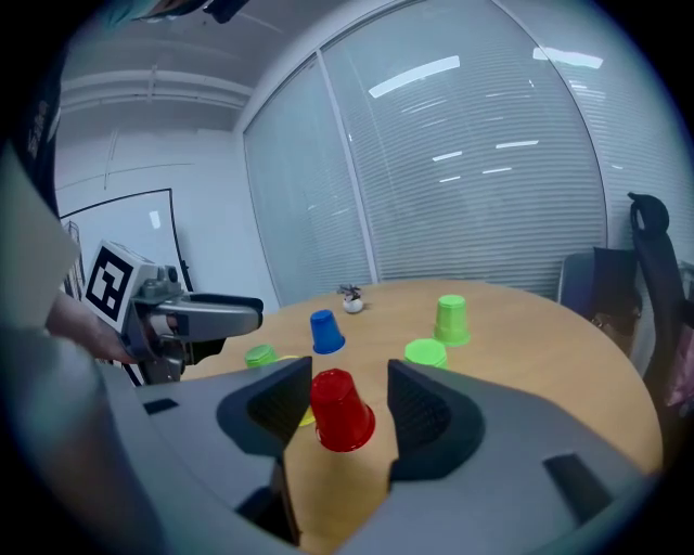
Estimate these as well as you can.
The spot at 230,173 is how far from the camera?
129.8 cm.
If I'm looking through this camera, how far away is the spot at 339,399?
13.1 cm.
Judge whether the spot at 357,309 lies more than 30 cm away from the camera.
Yes.
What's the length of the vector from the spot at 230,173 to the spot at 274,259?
107.5 cm.
